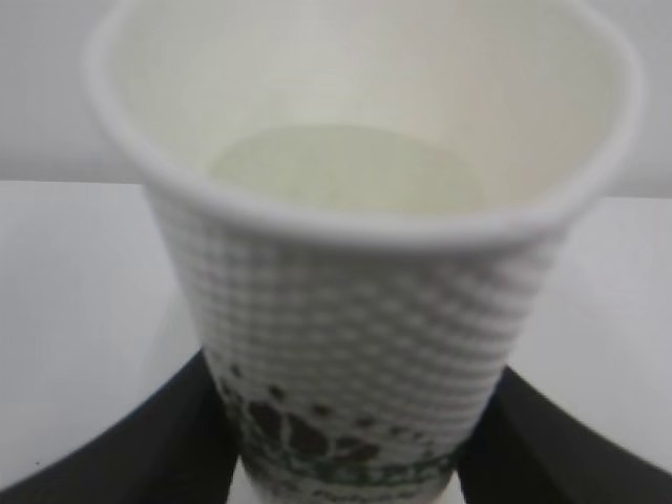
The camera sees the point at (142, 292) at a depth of 19 centimetres.
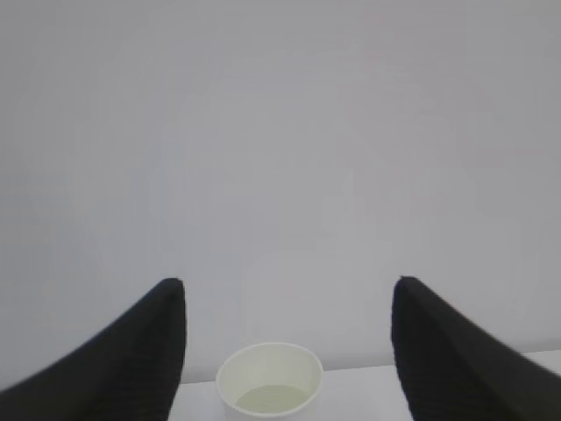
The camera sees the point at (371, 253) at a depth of 50 centimetres.
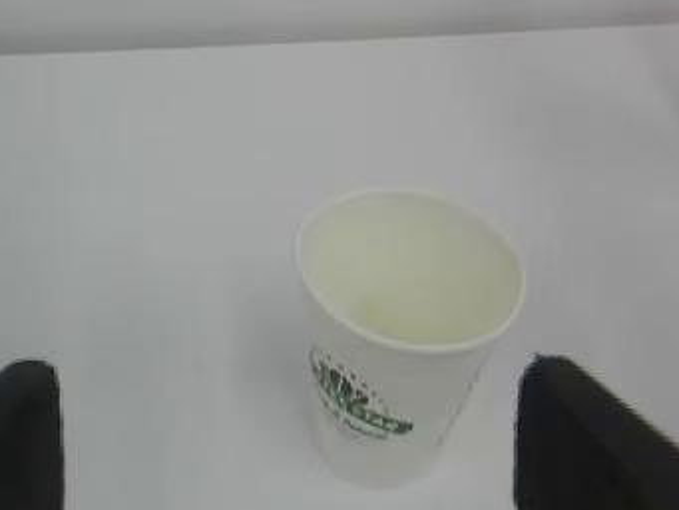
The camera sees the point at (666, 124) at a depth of 65 centimetres.
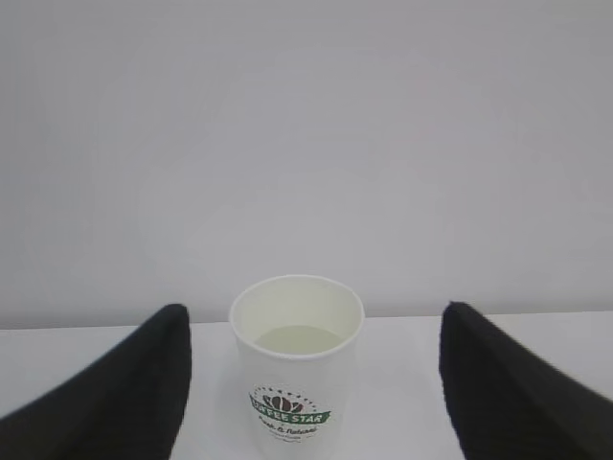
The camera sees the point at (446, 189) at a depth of 44 centimetres.
